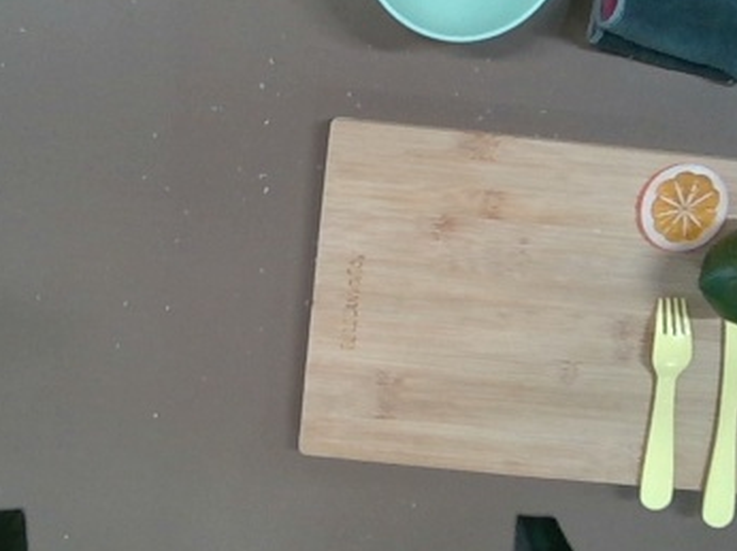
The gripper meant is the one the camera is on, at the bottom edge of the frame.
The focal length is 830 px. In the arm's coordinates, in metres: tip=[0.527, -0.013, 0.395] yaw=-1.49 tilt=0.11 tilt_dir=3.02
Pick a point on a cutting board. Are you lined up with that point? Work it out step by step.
Cutting board: pixel (490, 279)
Spot straight below the gripper: (323, 196)
Gap right in the picture ≈ 0.111 m
Gap up in the picture ≈ -0.057 m
Picture right, in the arm's axes = (cos(yaw), sin(yaw)) = (cos(-1.49), sin(-1.49)) = (0.081, -0.997)
Picture up, in the arm's axes = (-sin(yaw), cos(yaw)) = (0.997, 0.081)
Move = gap right * picture right + gap up * picture up = 0.111 * (0.081, -0.997) + (-0.057) * (0.997, 0.081) = (-0.048, -0.115) m
Target = tip + move = (0.527, -0.013) + (-0.048, -0.115) = (0.479, -0.128) m
Length of the move = sqrt((-0.048)^2 + (-0.115)^2) = 0.125 m
Lined up (within 0.02 m)? 0.125 >= 0.02, so no
